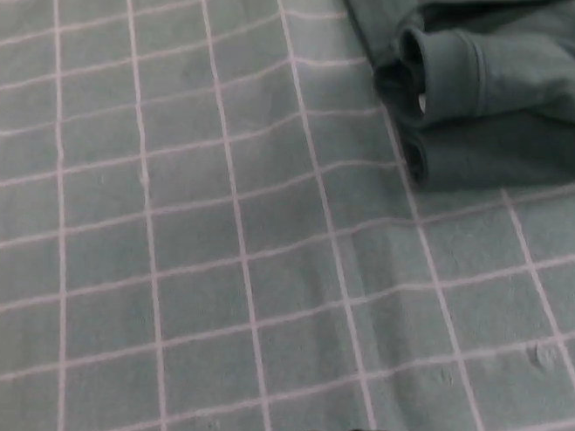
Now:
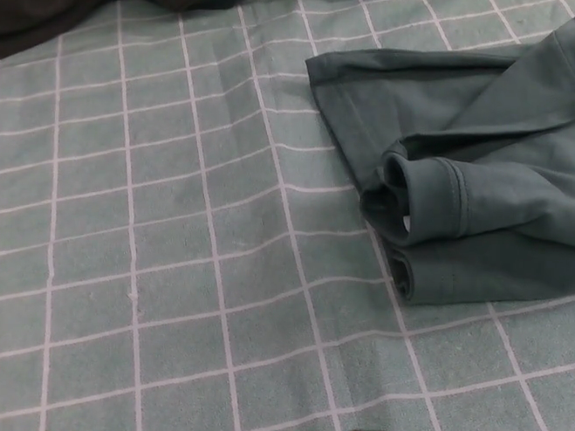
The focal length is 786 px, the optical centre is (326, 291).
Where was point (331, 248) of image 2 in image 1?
[343, 128]
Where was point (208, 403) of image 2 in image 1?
[223, 292]
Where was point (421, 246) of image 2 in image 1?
[436, 128]
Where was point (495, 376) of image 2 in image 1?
[506, 265]
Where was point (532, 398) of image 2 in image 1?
[542, 287]
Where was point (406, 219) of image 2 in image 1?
[421, 98]
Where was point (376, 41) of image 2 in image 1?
out of view
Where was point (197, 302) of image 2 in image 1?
[209, 186]
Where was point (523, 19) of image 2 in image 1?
out of view
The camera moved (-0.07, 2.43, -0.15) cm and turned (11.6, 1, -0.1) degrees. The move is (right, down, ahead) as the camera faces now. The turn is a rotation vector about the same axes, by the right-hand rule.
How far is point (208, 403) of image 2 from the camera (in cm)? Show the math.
Same point in image 1: (223, 292)
Lens distortion: small
Without the rotation = (223, 292) rotated by (-11.6, -1, 0.1) degrees = (206, 453)
Disparity in y = 453 - 403 = 50 px
Pixels from centre = 453 - 291 = 162 px
Depth = (focal length * move down - pixels from centre * move ahead) / disparity = (786 * 2.43 - 162 * (-0.15)) / 50 = (1909.98 - (-24.3)) / 50 = 1934.28 / 50 = 38.7 cm
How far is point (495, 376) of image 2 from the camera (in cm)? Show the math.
Same point in image 1: (506, 265)
Lens distortion: small
Without the rotation = (506, 265) rotated by (-11.6, -1, 0.1) degrees = (494, 426)
Disparity in y = 426 - 376 = 50 px
Pixels from centre = 426 - 291 = 135 px
Depth = (focal length * move down - pixels from centre * move ahead) / disparity = (786 * 2.43 - 135 * (-0.15)) / 50 = (1909.98 - (-20.25)) / 50 = 1930.23 / 50 = 38.6 cm
